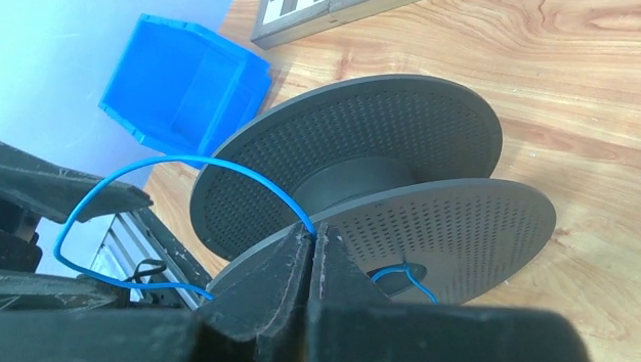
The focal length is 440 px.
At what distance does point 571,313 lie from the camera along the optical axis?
0.266 meters

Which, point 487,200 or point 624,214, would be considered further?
point 624,214

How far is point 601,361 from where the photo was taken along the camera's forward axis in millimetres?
249

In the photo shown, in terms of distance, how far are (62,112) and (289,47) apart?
35.8 cm

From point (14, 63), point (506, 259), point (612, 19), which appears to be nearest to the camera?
point (506, 259)

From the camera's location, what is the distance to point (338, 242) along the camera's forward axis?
0.119 m

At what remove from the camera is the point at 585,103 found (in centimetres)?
29.8

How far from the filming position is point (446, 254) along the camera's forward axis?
0.724 feet

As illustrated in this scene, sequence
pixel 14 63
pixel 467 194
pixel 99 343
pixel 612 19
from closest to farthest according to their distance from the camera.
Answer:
pixel 99 343, pixel 467 194, pixel 612 19, pixel 14 63

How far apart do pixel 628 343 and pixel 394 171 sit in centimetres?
16.6

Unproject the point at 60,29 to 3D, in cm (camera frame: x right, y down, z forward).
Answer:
(-36.1, -21.2, 61.3)

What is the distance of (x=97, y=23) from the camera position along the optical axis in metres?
0.635

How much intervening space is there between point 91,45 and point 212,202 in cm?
53.9

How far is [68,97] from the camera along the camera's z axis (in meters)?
0.646

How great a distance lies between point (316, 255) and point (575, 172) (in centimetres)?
24.9

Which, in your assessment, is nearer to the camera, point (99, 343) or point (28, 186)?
point (99, 343)

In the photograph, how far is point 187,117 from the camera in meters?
0.680

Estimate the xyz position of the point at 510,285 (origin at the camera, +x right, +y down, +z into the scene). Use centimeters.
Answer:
(13.0, 7.1, 29.6)

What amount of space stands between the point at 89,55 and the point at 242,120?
286mm

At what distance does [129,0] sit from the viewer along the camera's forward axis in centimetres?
64.9

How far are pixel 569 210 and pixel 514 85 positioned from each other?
0.108m

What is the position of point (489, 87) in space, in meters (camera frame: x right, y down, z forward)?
(0.137, -0.076, 0.351)
